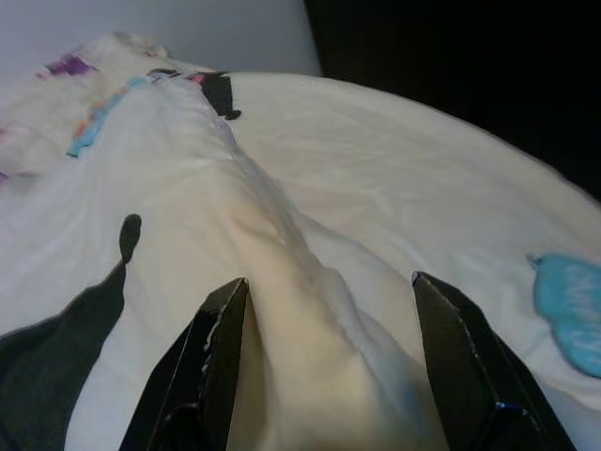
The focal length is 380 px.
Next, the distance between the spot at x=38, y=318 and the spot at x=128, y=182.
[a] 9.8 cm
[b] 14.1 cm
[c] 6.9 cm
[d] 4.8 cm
c
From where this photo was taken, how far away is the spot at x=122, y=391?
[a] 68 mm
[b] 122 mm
b
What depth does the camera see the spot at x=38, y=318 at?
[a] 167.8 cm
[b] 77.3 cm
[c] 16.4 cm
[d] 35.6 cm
c
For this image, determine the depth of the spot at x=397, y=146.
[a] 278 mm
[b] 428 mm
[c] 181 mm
a
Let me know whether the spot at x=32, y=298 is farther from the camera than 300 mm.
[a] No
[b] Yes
a
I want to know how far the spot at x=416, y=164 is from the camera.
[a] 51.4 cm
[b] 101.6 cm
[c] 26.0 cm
c
